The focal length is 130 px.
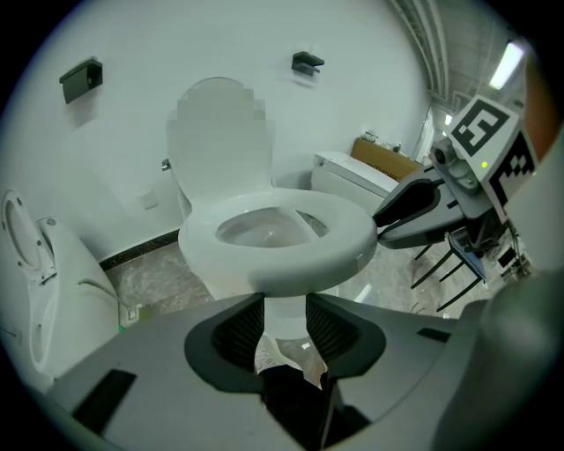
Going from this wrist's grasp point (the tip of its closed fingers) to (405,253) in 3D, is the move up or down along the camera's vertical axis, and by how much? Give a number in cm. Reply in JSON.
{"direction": "down", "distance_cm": 17.3}

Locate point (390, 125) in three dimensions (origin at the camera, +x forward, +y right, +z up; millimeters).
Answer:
(1301, 1494, 1431)

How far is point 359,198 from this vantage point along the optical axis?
2.359 feet

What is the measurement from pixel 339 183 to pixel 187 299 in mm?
1074

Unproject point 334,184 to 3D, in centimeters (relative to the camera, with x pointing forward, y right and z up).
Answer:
(80.8, 32.1, 27.4)

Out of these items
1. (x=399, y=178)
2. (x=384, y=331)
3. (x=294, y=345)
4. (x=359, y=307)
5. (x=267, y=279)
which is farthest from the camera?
(x=399, y=178)

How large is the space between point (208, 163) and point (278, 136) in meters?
0.582

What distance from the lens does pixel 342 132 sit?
1.002 m

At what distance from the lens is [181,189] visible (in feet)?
1.144

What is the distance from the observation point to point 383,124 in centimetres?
121.2

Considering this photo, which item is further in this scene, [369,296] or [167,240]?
[167,240]

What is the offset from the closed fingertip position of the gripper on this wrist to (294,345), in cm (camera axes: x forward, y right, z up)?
(35.6, 3.6, -46.5)

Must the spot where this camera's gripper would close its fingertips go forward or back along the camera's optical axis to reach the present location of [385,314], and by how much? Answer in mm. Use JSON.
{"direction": "back", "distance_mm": 57}

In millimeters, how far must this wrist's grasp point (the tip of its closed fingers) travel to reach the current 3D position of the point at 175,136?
481

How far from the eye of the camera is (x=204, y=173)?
14.81 inches

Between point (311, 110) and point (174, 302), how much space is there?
1418mm

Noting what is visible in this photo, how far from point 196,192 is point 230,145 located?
0.190 meters

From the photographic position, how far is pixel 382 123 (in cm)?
119.4

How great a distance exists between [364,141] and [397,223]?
143.7 cm

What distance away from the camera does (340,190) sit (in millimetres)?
793

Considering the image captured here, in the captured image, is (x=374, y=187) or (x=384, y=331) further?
(x=374, y=187)

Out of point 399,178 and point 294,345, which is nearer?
point 294,345

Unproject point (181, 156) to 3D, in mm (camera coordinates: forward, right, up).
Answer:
(311, -307, 210)

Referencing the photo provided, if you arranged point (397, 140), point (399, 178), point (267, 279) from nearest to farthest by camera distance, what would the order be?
point (267, 279) < point (399, 178) < point (397, 140)

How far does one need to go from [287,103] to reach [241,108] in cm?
49.7

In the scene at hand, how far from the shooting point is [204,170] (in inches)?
14.65

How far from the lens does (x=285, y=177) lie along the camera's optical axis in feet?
3.313
